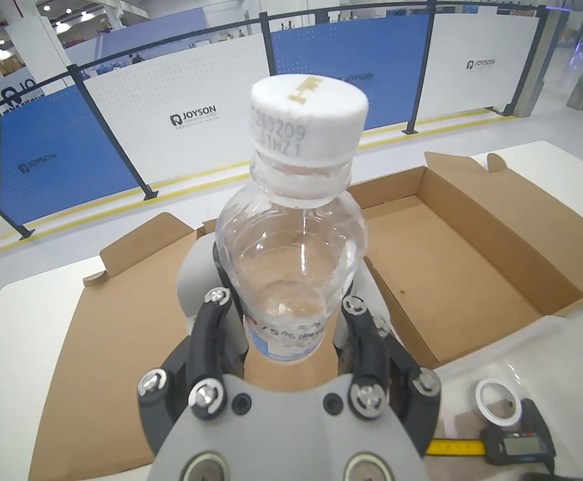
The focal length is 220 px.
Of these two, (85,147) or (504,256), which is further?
(85,147)

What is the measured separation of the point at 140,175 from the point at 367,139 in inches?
93.85

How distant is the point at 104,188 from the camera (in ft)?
6.93

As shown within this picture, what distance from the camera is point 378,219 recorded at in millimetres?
431

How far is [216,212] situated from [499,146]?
2.66m

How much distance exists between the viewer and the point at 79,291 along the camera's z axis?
1.359ft

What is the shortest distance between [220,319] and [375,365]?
0.06 meters

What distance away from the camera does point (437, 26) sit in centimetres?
170.6

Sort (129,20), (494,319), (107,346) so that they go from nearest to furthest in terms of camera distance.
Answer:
(494,319)
(107,346)
(129,20)

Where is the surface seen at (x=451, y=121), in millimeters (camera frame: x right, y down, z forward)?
(1866, -1444, 2338)

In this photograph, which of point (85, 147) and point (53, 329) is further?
point (85, 147)

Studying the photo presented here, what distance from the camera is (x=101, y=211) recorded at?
2.13m

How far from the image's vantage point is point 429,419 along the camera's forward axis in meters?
0.06

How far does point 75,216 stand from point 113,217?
0.51 metres

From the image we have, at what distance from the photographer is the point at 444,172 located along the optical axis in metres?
0.41

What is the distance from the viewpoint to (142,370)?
0.845 ft

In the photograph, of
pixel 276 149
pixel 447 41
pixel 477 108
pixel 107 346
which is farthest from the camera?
pixel 477 108

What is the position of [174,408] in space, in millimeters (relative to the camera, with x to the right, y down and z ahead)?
(-35, 51, 66)

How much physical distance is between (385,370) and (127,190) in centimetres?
277.1

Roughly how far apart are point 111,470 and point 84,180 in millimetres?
2703

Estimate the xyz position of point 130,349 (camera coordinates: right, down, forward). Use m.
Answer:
(-0.211, 0.136, 0.285)

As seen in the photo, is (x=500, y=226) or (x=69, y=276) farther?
(x=69, y=276)

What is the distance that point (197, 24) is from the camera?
1.63 meters
